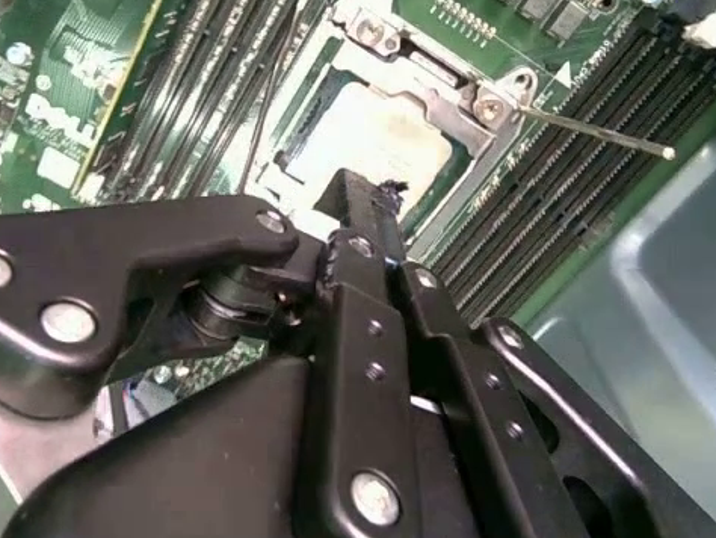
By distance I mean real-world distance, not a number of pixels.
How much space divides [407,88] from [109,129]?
0.311ft

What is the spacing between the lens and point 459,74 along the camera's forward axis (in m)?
0.192

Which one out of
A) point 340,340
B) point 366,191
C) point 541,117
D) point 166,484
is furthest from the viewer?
point 541,117

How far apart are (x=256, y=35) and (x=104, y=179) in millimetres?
72

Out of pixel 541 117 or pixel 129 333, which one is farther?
pixel 541 117

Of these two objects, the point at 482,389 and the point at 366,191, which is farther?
the point at 366,191

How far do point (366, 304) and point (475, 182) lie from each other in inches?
4.95

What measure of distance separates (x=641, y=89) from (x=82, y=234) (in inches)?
7.07

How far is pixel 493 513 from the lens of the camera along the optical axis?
0.250 feet

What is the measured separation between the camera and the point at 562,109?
0.199 m

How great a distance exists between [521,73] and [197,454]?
16.9 cm

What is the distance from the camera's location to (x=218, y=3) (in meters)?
0.182

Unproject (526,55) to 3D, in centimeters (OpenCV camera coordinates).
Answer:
(5.4, -6.9, 19.2)

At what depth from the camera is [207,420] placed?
0.229ft

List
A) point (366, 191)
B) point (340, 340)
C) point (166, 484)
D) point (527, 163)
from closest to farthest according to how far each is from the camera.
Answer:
point (166, 484) < point (340, 340) < point (366, 191) < point (527, 163)

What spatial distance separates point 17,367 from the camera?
0.061 meters

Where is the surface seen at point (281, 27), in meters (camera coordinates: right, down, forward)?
(-0.025, -0.077, 0.187)

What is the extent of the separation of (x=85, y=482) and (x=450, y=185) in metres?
0.175

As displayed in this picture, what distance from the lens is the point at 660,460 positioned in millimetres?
162

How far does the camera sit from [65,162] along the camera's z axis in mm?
213

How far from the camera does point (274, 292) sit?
0.110 m

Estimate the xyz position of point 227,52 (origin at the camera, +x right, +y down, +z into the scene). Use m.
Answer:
(-0.043, -0.071, 0.190)

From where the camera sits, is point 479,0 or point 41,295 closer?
point 41,295
